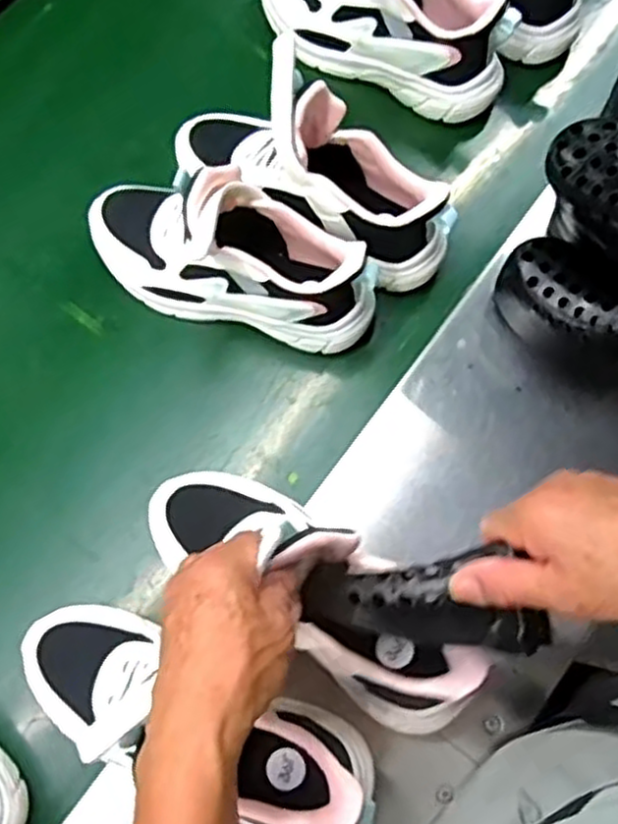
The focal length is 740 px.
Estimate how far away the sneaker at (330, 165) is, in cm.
62.4
